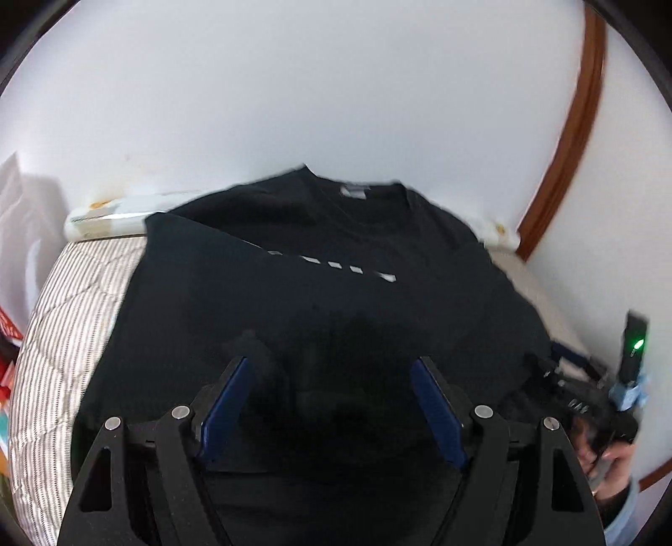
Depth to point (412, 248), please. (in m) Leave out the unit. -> 0.346
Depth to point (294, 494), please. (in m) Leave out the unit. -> 0.123
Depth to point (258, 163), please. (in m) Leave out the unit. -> 0.304
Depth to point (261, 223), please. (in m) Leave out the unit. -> 0.283
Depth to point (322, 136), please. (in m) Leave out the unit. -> 0.305
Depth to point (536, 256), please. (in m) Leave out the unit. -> 0.569
